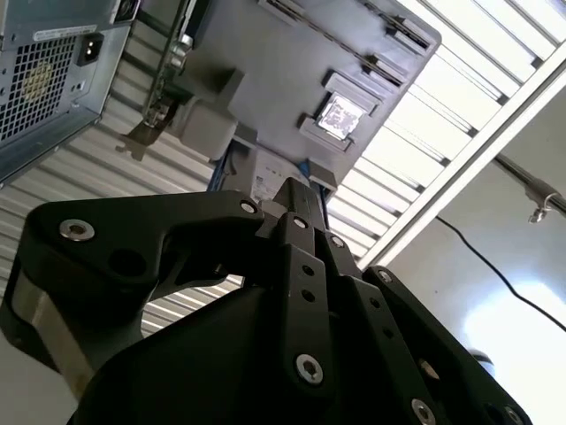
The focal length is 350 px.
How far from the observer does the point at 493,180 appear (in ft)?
4.237

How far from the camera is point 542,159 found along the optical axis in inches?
49.17

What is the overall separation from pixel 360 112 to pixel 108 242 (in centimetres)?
30.1

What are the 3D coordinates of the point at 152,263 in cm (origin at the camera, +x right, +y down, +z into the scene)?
(-2.7, 1.1, 7.2)

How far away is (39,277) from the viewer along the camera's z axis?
0.067 metres

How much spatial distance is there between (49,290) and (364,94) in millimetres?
315

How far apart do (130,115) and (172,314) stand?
0.301 metres

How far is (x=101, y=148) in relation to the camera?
0.371 metres

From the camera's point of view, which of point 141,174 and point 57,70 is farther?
point 141,174

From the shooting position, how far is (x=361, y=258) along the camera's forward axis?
1.490ft

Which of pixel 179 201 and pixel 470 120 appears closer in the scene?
pixel 179 201

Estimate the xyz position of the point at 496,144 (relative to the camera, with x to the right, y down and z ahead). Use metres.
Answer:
(0.229, -0.071, 0.370)

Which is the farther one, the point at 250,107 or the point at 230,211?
the point at 250,107

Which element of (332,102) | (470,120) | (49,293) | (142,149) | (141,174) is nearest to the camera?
(49,293)

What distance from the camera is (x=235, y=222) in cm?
10.3

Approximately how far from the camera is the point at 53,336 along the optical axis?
0.068 m

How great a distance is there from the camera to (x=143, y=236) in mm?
77

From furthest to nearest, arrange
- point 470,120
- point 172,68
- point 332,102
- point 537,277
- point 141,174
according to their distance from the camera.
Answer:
point 537,277
point 141,174
point 470,120
point 332,102
point 172,68

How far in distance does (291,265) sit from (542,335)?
2.240 metres

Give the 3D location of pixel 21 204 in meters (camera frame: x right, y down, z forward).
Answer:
(-0.305, -0.009, 0.405)

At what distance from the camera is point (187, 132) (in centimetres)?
21.3

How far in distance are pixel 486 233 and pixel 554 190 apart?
1.042 m
